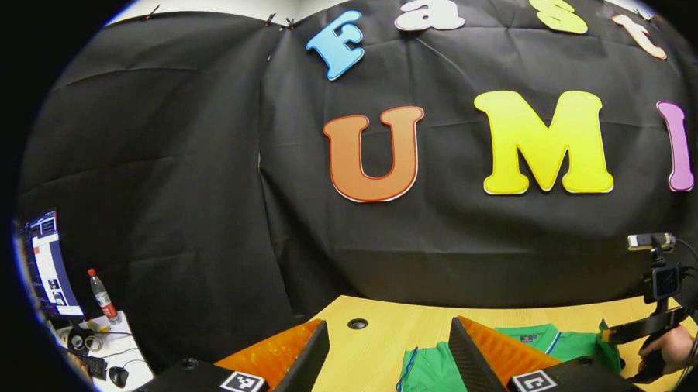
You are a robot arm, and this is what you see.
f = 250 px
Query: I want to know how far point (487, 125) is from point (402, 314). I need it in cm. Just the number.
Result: 60.0
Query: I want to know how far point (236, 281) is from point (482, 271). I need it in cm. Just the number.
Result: 72.7
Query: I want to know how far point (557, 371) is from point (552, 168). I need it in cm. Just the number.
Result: 58.1
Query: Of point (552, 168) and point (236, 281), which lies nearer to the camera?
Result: point (552, 168)
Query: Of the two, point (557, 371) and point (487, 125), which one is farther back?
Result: point (487, 125)
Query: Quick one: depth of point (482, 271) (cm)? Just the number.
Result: 53.1
